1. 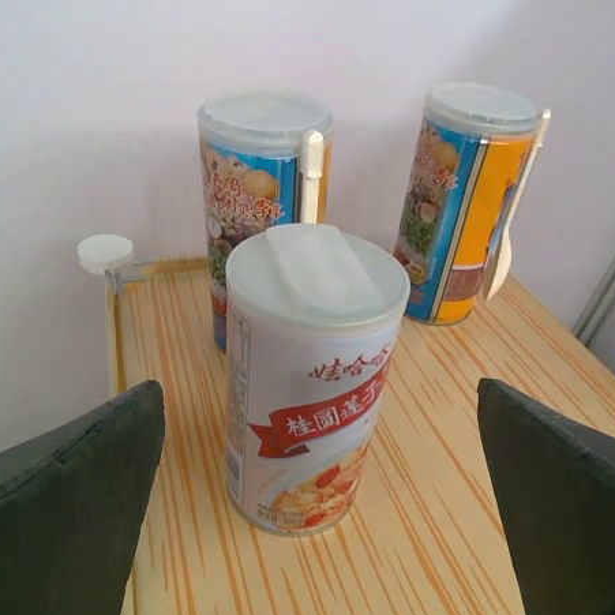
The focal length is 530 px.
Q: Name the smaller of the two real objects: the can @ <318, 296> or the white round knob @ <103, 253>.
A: The white round knob.
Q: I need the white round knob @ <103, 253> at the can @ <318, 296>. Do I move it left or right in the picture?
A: Right.
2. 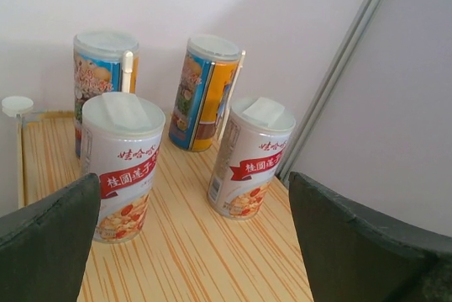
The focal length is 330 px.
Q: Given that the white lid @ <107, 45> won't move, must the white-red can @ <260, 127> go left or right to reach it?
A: Left.
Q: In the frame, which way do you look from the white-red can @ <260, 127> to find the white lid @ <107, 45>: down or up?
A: Up.
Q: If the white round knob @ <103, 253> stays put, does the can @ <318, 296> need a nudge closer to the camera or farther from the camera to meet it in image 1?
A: Farther.
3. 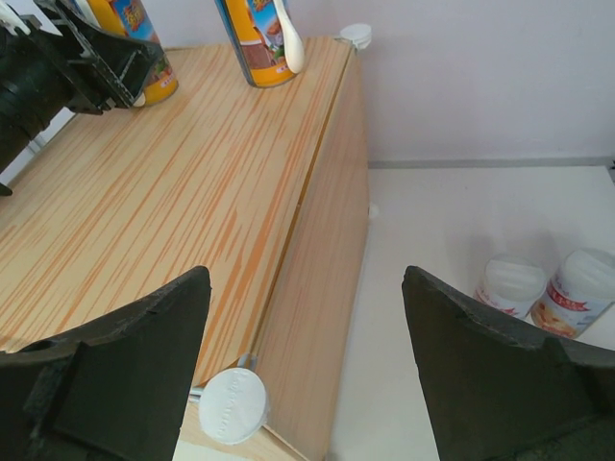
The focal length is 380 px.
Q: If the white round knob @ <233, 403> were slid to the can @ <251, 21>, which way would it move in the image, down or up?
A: Up.
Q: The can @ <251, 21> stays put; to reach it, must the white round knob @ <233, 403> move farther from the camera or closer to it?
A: Farther.
